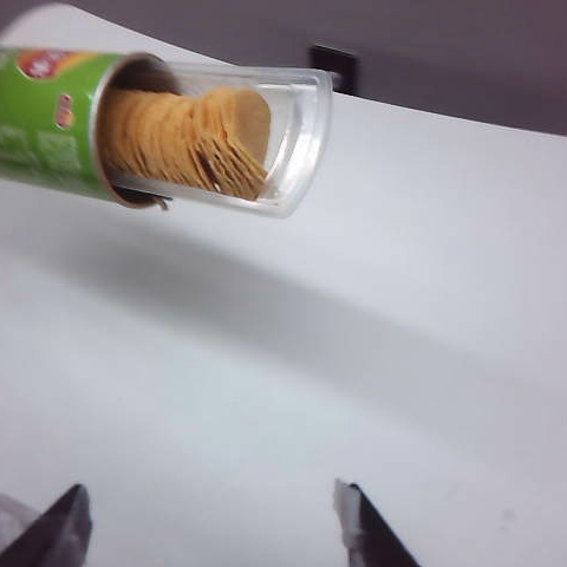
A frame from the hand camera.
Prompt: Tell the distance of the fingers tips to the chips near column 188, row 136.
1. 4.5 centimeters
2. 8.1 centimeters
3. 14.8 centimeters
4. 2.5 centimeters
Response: 3

